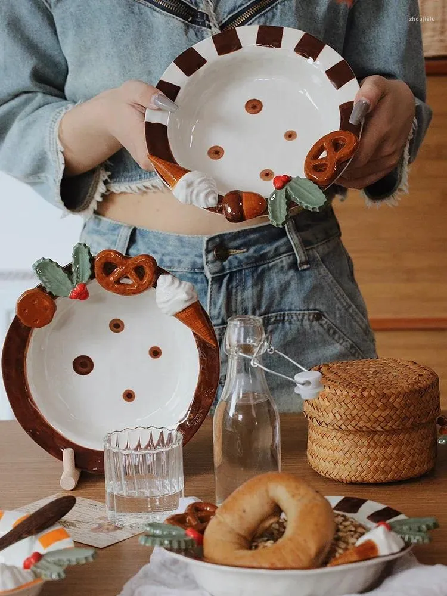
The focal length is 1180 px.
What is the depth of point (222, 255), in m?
1.507
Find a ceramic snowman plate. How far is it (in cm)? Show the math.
Position in the image: (251, 105)
Opposite edges: (147, 141), (353, 73)
Apparent size = √((353 − 147)² + (141 − 73)²) = 217 px
True size ≈ 24.7 cm
Distance from the camera = focal length × true size / apparent size = 1180 × 24.7 / 217 = 134.3 cm
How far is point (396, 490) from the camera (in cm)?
120.4
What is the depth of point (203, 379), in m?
1.259
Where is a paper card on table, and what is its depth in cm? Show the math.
Position in the image: (87, 522)
Opposite edges: (21, 507), (139, 533)
Apparent size = √((139 − 21)² + (533 − 507)²) = 121 px
True size ≈ 11.8 cm
Distance from the camera = focal length × true size / apparent size = 1180 × 11.8 / 121 = 115.1 cm
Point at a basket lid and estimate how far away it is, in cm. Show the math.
Position in the image: (375, 395)
Opposite edges: (304, 403), (438, 391)
Apparent size = √((438 − 304)² + (403 − 391)²) = 135 px
True size ≈ 13.8 cm
Distance from the camera = focal length × true size / apparent size = 1180 × 13.8 / 135 = 120.6 cm
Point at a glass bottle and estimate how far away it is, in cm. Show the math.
Position in the image: (245, 412)
Opposite edges: (220, 503), (248, 317)
Apparent size = √((248 − 220)² + (503 − 317)²) = 188 px
True size ≈ 19.0 cm
Distance from the camera = focal length × true size / apparent size = 1180 × 19.0 / 188 = 119.3 cm
